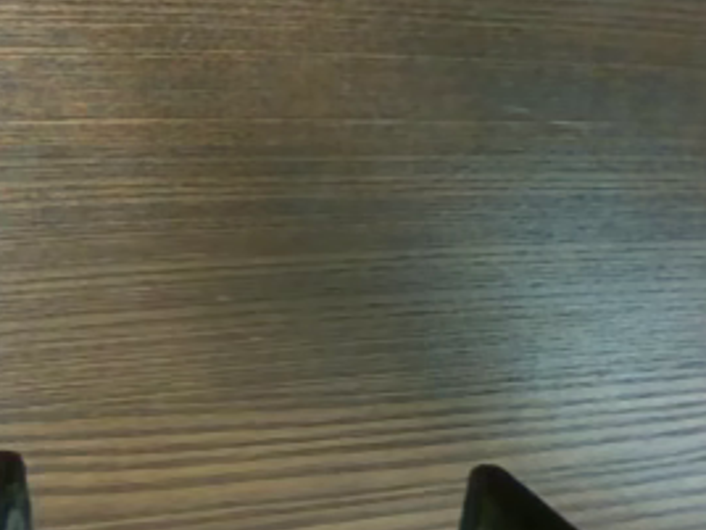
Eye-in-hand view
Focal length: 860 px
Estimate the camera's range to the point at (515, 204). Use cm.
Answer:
21.9 cm
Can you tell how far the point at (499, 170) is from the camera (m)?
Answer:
0.212 m
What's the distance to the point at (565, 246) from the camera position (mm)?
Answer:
232 mm
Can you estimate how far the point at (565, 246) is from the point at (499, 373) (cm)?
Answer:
4.0 cm
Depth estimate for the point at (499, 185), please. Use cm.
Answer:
21.5 cm
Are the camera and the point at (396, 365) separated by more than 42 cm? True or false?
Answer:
False
